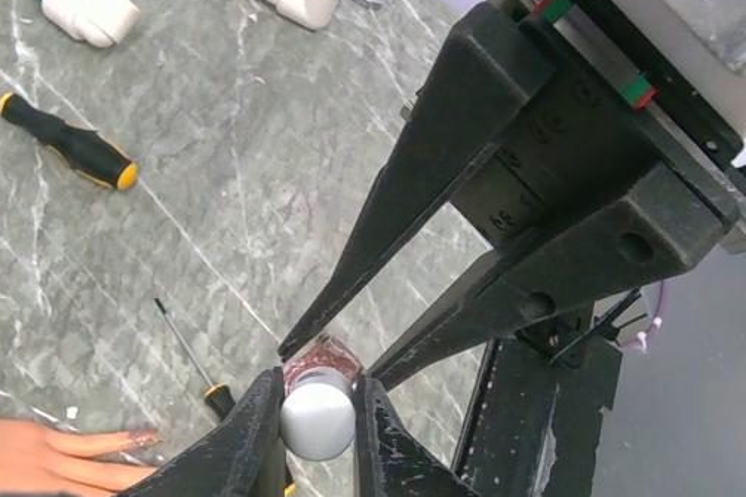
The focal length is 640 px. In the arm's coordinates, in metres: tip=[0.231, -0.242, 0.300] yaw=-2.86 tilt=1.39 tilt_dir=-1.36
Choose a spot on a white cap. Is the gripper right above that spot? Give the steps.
White cap: at (319, 417)
Going straight down, the gripper lands at: (326, 389)
Gap right in the image ~ -0.008 m
Gap up in the image ~ -0.013 m
Image right, in the arm's axes = (cos(yaw), sin(yaw)) = (cos(-2.86), sin(-2.86)) = (-0.961, -0.278)
Image up, in the arm's axes = (-sin(yaw), cos(yaw)) = (0.278, -0.961)
Move = gap right * image right + gap up * image up = -0.008 * (-0.961, -0.278) + (-0.013) * (0.278, -0.961) = (0.004, 0.015) m
Goal = tip + move = (0.231, -0.242) + (0.004, 0.015) = (0.235, -0.227) m
Length of the move = sqrt(0.004**2 + 0.015**2) = 0.016 m
Lined up (within 0.02 m)? 0.016 < 0.02, so yes
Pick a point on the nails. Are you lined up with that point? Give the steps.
Nails: at (135, 438)
Going straight down, the gripper lands at: (326, 389)
Gap right in the image ~ -0.028 m
Gap up in the image ~ 0.061 m, after correcting for the viewing angle (in raw pixels, the point is below the landing spot)
Image right, in the arm's axes = (cos(yaw), sin(yaw)) = (cos(-2.86), sin(-2.86)) = (-0.961, -0.278)
Image up, in the arm's axes = (-sin(yaw), cos(yaw)) = (0.278, -0.961)
Move = gap right * image right + gap up * image up = -0.028 * (-0.961, -0.278) + 0.061 * (0.278, -0.961) = (0.044, -0.051) m
Goal = tip + move = (0.231, -0.242) + (0.044, -0.051) = (0.275, -0.293) m
Length of the move = sqrt(0.044**2 + (-0.051)**2) = 0.067 m
Lined up (within 0.02 m)? 0.067 >= 0.02, so no
